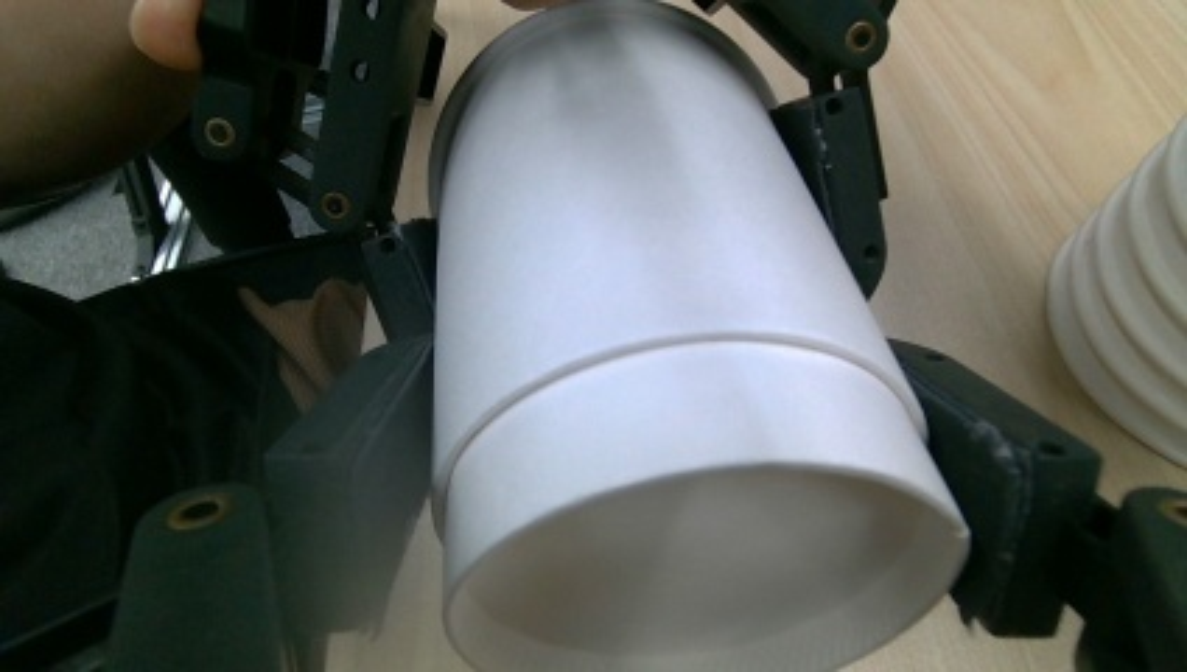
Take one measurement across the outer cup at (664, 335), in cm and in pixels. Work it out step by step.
Physical size ≈ 5.3 cm
Opposite edges: (439, 337), (881, 334)
Size in the image = sqrt((881 - 439)^2 + (337 - 334)^2) = 442 px
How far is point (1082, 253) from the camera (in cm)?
15.9
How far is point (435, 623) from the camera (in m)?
0.151
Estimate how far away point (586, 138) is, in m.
0.079
